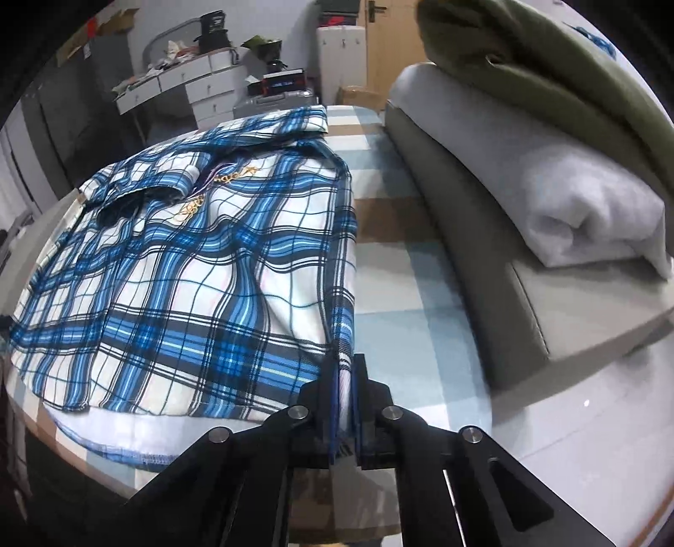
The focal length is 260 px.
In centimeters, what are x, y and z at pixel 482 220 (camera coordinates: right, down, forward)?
(7.9, -4.0, 13.1)

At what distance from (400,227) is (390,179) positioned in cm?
8.1

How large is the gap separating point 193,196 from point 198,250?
0.352 ft

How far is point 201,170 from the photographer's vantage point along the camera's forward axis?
25.5cm

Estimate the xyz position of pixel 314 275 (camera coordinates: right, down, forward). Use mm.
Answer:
(-19, -9, 157)

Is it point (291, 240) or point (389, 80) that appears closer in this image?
point (291, 240)

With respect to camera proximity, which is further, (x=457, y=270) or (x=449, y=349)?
(x=457, y=270)

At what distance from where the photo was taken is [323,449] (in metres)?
0.064

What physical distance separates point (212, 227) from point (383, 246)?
14.3 cm

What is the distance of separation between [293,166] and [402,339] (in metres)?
0.220

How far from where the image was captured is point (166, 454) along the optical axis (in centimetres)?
9.3

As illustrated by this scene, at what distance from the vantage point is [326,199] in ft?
0.698

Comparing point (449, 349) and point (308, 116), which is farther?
point (308, 116)

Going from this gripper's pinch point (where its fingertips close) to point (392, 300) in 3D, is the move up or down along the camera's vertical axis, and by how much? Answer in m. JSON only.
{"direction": "up", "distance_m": 0.030}

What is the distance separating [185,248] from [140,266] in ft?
0.169

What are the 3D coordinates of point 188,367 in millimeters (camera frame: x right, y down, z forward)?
(-88, 44, 123)

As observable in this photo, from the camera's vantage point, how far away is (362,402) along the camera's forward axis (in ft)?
0.277

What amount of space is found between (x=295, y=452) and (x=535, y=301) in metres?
0.111

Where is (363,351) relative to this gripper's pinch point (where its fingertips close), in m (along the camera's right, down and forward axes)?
(0.009, -0.002, 0.012)

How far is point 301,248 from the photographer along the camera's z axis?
6.79 inches

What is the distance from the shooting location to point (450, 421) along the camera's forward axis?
0.114 meters

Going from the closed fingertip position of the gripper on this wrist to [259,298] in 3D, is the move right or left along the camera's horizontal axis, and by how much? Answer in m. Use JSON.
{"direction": "left", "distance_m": 0.052}

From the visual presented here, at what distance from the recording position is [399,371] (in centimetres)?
13.3

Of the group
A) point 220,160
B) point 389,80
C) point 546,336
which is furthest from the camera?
point 389,80

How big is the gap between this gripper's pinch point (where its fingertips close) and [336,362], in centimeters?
1.9

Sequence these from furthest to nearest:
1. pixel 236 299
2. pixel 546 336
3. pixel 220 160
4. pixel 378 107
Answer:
pixel 378 107, pixel 220 160, pixel 236 299, pixel 546 336

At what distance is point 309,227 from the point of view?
18.8 centimetres
